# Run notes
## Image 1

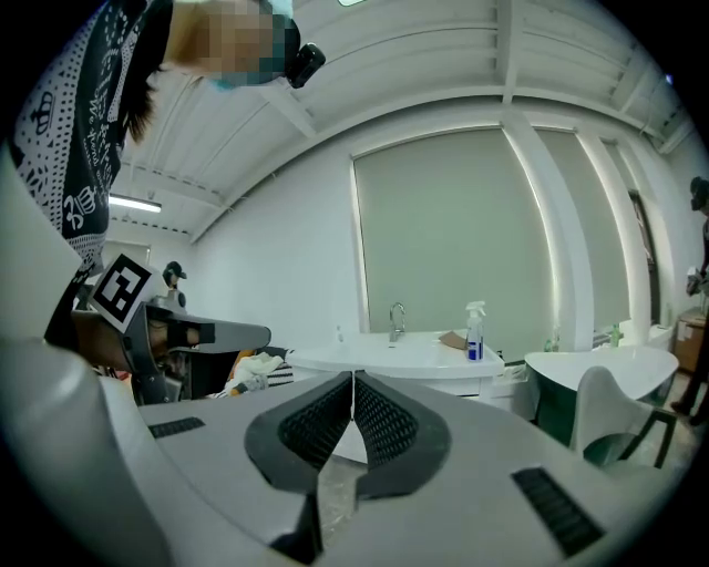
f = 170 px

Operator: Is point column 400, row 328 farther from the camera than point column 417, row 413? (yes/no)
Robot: yes
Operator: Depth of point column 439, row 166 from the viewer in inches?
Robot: 47.1 inches
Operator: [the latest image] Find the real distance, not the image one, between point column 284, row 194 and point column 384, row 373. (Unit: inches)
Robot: 80.6 inches
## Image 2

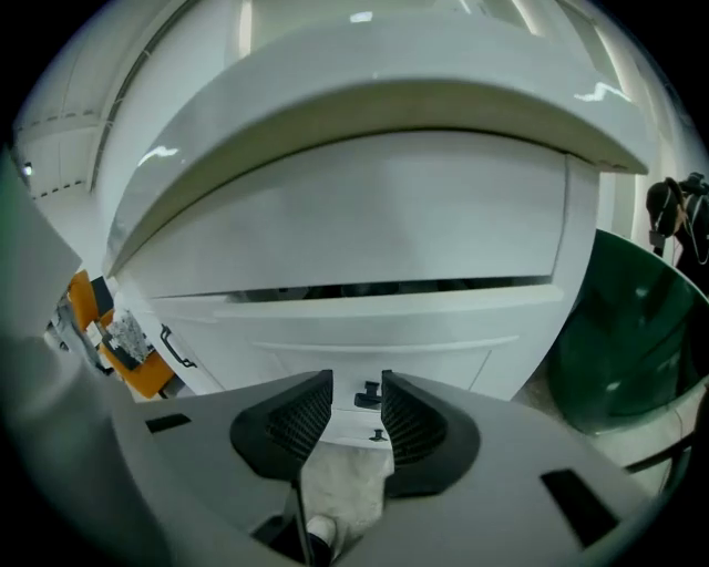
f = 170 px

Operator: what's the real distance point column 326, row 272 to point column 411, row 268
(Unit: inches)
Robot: 2.4 inches
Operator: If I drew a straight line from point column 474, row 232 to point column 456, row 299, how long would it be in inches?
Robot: 1.7 inches
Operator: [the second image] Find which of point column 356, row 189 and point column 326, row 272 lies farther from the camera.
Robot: point column 326, row 272
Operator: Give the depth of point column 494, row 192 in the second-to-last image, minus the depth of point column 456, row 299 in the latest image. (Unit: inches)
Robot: 36.0 inches
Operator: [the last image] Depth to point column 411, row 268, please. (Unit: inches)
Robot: 4.2 inches
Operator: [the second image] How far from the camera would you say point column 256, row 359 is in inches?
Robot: 7.8 inches
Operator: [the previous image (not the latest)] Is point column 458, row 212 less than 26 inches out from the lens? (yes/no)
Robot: no
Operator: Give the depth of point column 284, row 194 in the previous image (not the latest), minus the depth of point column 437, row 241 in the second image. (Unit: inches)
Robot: 63.6 inches
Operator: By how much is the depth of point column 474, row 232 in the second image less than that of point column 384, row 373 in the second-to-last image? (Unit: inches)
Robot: 21.4 inches
